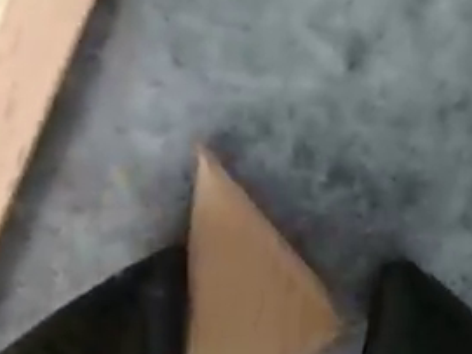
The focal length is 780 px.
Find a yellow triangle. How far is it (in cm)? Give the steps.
Location: (262, 313)
Edges: (190, 301), (334, 315)
Apparent size = √((334 − 190)² + (315 − 301)²) = 145 px
True size ≈ 2.1 cm
Distance = focal length × true size ÷ apparent size = 780 × 2.1 ÷ 145 = 11.3 cm
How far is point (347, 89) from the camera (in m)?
0.111
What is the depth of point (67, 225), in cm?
11.4
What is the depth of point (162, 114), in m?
0.110
